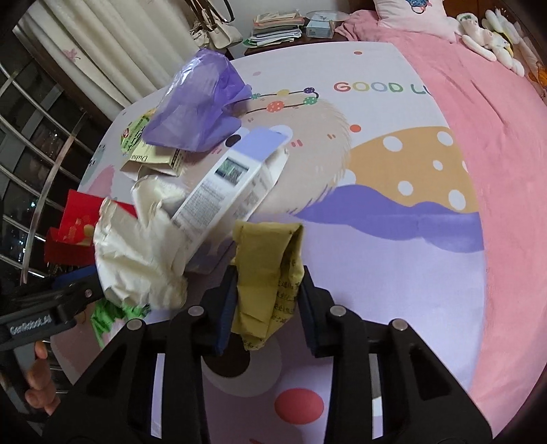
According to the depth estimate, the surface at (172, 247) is 12 centimetres from the camera.
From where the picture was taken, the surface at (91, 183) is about 32 centimetres away.
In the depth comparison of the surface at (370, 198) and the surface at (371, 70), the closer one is the surface at (370, 198).
